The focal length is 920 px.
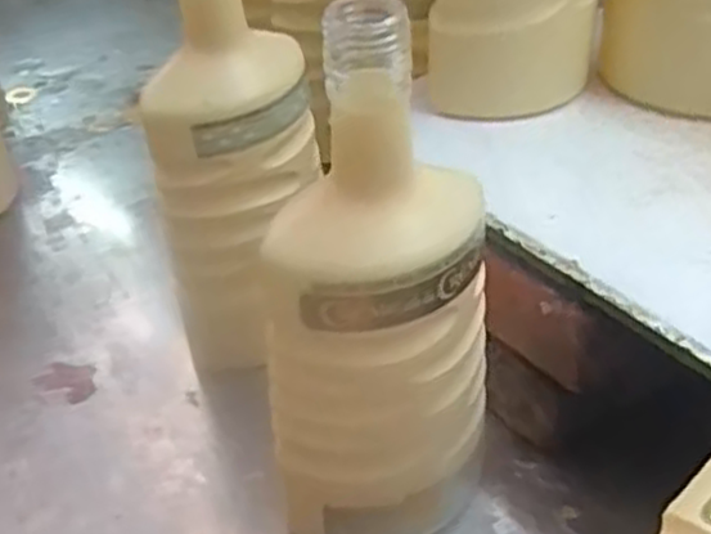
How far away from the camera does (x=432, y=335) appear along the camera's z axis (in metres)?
0.368

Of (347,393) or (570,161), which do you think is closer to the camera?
(347,393)

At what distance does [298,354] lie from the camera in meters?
0.369

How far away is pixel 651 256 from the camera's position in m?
0.404

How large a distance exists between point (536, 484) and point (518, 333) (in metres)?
0.083

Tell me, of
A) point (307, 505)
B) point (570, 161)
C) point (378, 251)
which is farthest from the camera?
point (570, 161)

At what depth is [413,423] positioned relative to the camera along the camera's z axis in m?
0.388

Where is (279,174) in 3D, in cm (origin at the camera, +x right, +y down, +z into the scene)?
(-3.9, -4.7, 47.0)

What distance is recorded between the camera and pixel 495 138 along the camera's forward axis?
49.4 cm

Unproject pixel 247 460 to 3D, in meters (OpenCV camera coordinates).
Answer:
(-0.056, 0.101, 0.481)

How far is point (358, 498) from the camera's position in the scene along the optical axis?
0.411 m

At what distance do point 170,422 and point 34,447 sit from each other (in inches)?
2.92

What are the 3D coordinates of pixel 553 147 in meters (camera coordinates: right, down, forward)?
(0.104, -0.063, 0.481)

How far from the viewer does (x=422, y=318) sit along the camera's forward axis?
0.361 metres

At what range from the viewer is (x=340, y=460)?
39.9 centimetres

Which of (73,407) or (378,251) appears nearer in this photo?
(378,251)

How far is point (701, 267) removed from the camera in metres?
0.396

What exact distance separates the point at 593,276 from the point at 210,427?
0.739ft

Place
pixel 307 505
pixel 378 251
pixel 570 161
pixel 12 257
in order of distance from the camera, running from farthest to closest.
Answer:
pixel 12 257
pixel 570 161
pixel 307 505
pixel 378 251

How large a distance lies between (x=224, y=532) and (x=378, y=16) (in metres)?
0.267

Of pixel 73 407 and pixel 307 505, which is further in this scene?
pixel 73 407

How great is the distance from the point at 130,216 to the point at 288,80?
249 millimetres

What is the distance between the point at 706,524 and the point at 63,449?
349 millimetres
